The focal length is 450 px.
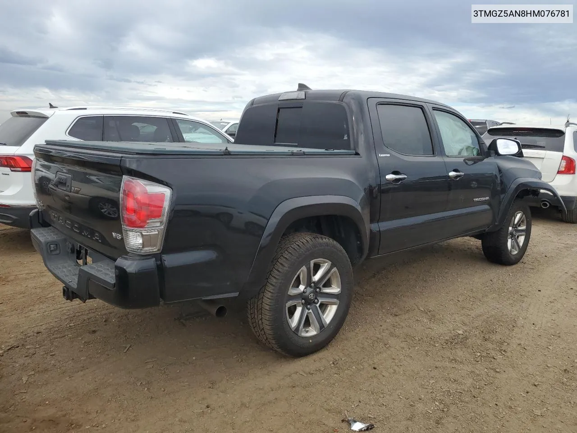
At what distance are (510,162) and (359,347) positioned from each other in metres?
3.02

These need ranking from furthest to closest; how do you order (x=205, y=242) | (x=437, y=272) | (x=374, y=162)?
(x=437, y=272) > (x=374, y=162) > (x=205, y=242)

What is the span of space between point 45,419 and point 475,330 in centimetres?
304

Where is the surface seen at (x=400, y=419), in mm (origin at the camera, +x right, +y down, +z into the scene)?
(624, 1128, 2471)

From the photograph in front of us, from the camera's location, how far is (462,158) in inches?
169

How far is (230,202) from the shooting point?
8.18ft

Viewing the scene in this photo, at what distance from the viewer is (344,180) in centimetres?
314

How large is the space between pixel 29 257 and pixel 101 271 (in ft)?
11.1

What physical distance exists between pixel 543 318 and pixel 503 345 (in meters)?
0.78

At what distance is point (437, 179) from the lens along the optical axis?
3.91 meters

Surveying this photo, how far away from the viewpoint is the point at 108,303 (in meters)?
2.42

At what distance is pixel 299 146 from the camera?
3816mm

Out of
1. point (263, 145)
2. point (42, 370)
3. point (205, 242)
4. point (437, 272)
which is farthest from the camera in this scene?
point (437, 272)

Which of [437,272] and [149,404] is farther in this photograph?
[437,272]

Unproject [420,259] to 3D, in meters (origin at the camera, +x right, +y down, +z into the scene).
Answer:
(1.61, 0.52, 5.44)

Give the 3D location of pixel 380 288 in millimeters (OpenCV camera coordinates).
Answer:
(913, 720, 4430)

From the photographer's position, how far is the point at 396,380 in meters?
2.85

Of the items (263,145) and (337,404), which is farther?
(263,145)

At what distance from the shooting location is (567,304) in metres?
4.13

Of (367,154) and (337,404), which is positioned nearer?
(337,404)

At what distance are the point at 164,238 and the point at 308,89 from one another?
2308 millimetres

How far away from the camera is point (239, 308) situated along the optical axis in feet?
9.43

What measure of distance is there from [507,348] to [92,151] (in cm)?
316
